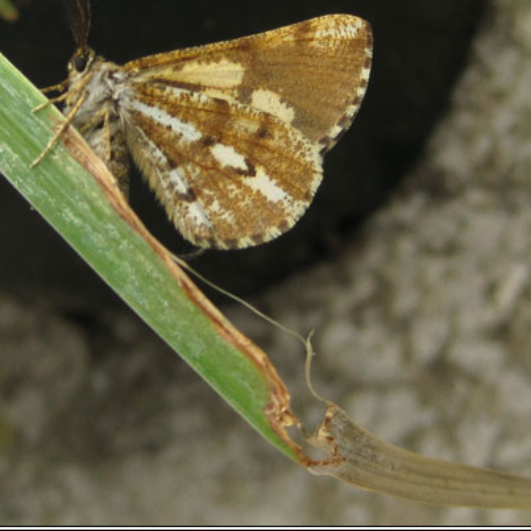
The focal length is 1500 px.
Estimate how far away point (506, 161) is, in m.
0.176
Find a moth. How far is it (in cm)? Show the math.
Pixel: (218, 117)
Opposite edges: (38, 107), (347, 128)
Span in the image = √((347 - 38)² + (128 - 107)²) = 310 px
Physical span ≈ 2.2 cm
Depth = focal length × physical span / span in the image = 1500 × 2.2 / 310 = 10.6 cm
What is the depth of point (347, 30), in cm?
10.4
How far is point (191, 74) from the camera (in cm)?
11.1
